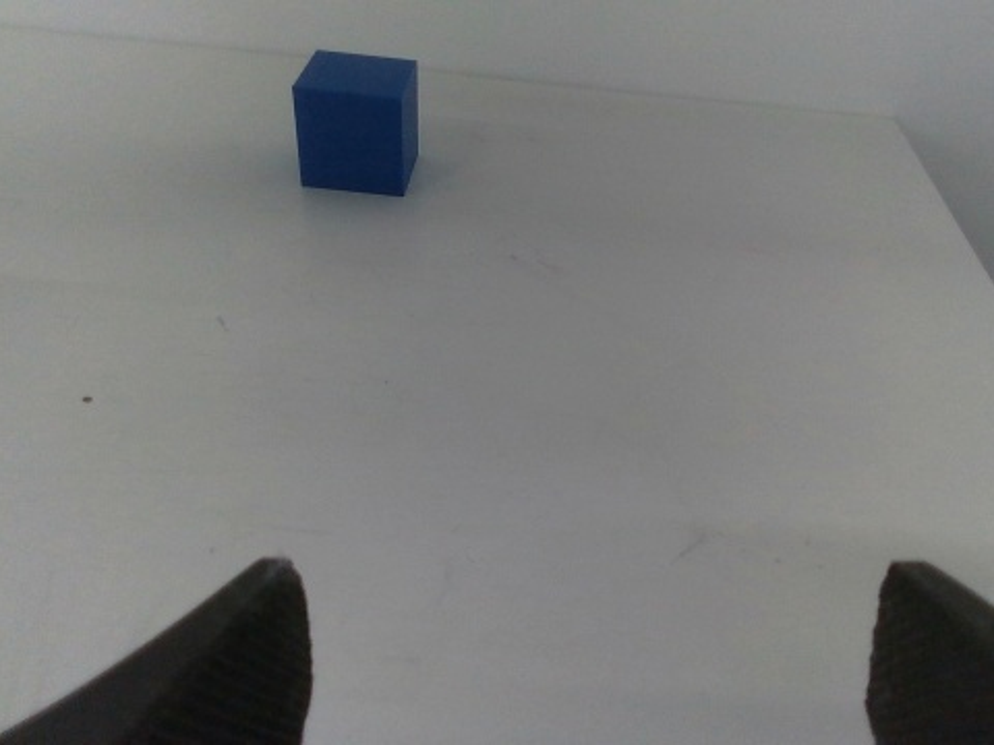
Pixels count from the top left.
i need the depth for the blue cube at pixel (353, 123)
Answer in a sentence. It's roughly 17.7 in from the lens.
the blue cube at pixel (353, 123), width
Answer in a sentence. It measures about 2.3 in.
